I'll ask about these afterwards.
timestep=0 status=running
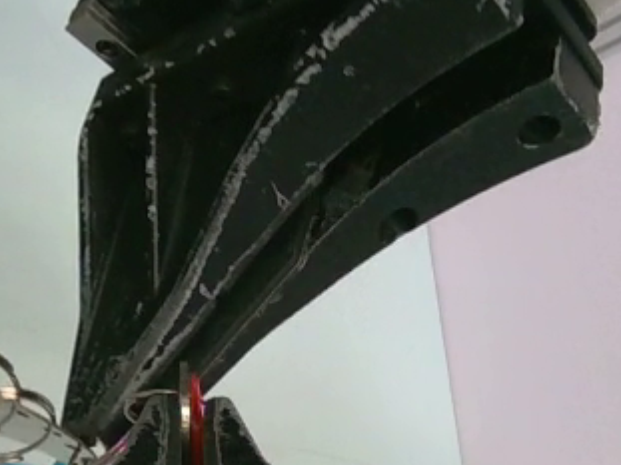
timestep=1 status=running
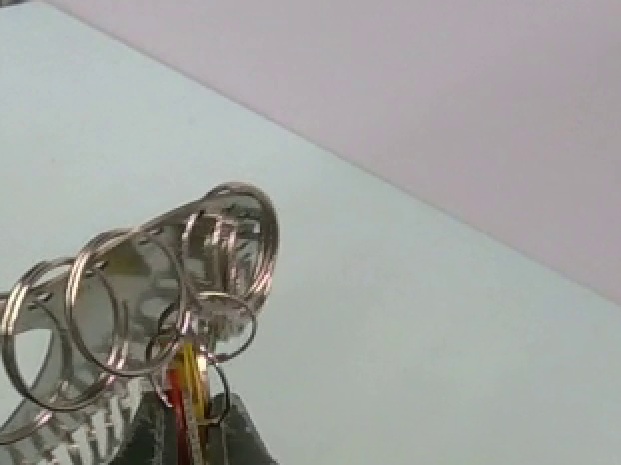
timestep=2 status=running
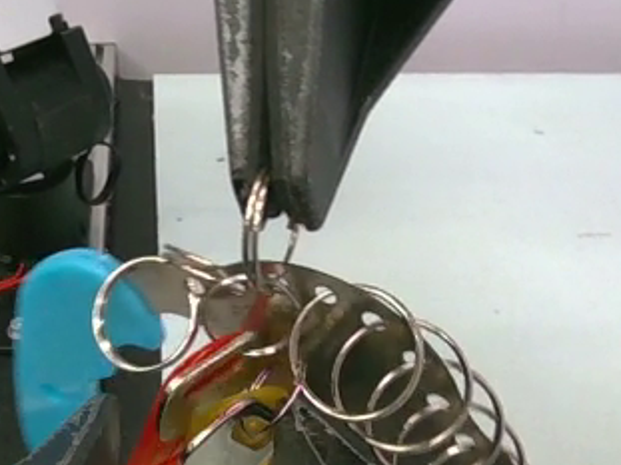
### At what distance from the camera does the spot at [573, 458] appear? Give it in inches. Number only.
17.0

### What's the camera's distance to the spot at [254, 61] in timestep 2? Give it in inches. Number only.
4.8

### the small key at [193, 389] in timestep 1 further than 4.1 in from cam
Yes.

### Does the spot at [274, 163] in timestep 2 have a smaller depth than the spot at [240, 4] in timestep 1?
Yes.

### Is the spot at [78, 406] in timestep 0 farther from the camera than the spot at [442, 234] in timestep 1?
No.

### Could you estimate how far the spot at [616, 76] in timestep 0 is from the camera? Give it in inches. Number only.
35.3

